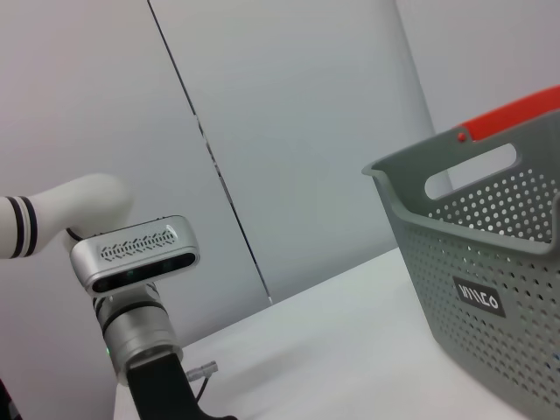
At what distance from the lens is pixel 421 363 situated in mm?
517

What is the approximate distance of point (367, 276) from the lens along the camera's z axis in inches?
30.90

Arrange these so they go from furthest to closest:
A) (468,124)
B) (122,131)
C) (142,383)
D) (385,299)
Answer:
1. (122,131)
2. (385,299)
3. (468,124)
4. (142,383)

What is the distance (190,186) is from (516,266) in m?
0.577

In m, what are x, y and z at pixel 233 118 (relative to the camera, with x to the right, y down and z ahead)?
(-0.080, -0.145, 0.819)

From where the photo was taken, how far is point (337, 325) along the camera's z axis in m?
0.666

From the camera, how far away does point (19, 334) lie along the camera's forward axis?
2.516 feet

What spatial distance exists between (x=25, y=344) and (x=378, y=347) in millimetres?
514

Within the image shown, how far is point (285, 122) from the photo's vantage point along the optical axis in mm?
833

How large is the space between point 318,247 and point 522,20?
17.30 inches

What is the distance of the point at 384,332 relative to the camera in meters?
0.604

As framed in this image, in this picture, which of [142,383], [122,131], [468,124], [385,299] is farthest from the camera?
[122,131]

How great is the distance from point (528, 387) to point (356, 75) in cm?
58.1

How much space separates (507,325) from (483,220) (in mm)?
229

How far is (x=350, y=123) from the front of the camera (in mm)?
849

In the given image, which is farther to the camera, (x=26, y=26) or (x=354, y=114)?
(x=354, y=114)

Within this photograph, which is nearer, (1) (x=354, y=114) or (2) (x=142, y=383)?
(2) (x=142, y=383)

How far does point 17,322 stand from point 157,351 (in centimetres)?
42.5

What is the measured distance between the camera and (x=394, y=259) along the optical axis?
813 mm

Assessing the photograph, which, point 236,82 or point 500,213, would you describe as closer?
point 500,213

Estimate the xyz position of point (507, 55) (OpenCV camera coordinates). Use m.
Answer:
(0.275, -0.194, 0.661)

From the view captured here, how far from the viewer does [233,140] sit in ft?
2.704

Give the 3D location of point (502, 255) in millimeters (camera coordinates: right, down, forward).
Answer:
(133, 26, 326)
